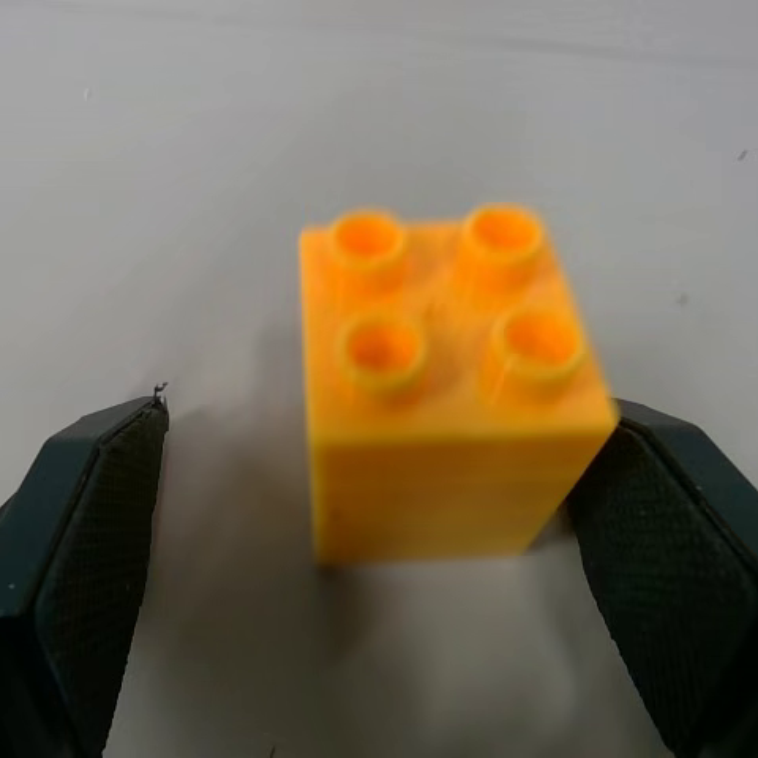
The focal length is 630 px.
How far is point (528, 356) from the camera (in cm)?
7.0
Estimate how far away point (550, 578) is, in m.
0.090
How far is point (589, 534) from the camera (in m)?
0.081
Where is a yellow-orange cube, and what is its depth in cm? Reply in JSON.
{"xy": [461, 406], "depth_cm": 6.9}
